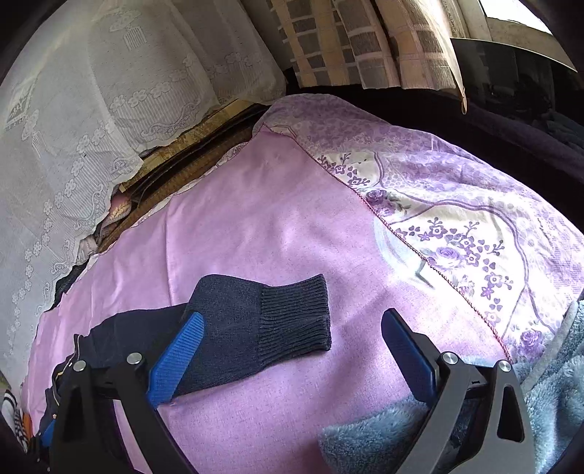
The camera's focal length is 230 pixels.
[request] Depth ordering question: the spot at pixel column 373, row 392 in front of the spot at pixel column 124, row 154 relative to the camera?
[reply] Yep.
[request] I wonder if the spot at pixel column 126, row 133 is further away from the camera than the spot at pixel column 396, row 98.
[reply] Yep.
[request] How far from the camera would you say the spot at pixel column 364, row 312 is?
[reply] Roughly 142 millimetres.
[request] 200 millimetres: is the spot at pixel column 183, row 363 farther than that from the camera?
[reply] Nope.
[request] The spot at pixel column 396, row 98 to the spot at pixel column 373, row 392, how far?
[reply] Roughly 388 millimetres.
